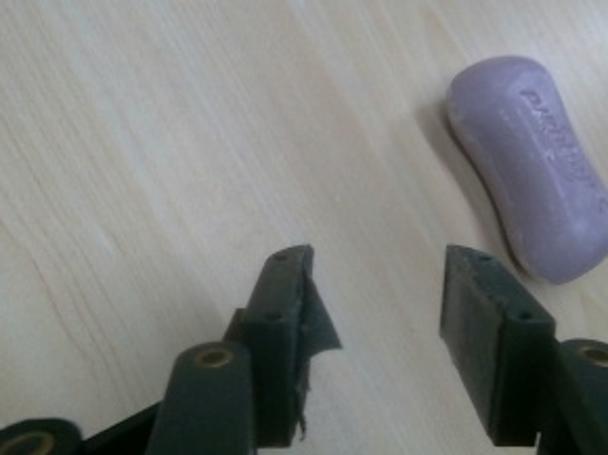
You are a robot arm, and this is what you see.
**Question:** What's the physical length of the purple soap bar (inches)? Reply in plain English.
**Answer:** Roughly 3.5 inches.

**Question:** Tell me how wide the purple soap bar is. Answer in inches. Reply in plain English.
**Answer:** Looks like 1.5 inches.

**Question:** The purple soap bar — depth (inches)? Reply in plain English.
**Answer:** I'd estimate 6.6 inches.

